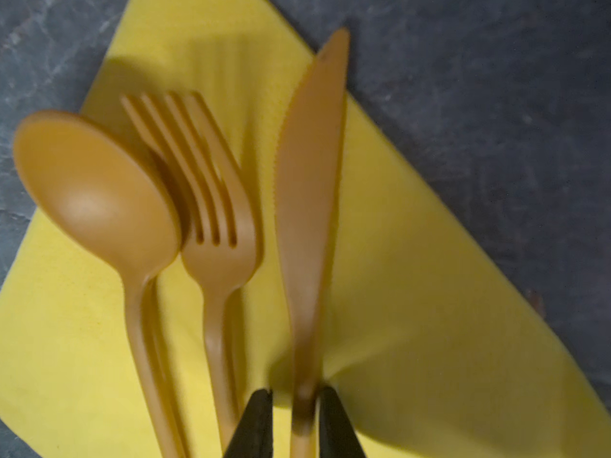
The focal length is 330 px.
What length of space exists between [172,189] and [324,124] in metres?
0.04

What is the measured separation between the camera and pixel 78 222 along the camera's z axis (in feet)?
0.27

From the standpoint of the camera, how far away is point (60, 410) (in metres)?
0.13

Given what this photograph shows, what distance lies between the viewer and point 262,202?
0.08m

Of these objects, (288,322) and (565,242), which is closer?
(565,242)

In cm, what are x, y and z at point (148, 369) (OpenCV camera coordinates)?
(-5.0, 4.2, 10.3)

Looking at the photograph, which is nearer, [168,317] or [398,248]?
[398,248]

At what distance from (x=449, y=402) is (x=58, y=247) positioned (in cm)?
12.5

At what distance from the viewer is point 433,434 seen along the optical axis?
9.0cm

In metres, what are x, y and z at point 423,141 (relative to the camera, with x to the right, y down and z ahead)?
(0.024, -0.017, 0.068)

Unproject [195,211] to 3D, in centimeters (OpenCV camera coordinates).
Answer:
(-2.7, -0.4, 7.9)

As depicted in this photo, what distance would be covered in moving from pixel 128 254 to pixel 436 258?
7.7cm

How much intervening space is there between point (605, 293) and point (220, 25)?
0.316 ft

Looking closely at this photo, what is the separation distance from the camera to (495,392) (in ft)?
0.27

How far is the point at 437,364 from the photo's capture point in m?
0.08

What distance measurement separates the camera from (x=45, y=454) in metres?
0.15

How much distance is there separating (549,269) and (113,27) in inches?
4.38

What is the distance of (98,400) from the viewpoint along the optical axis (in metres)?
0.12

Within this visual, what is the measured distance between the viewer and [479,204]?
0.07 metres

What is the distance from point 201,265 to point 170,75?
0.143 feet
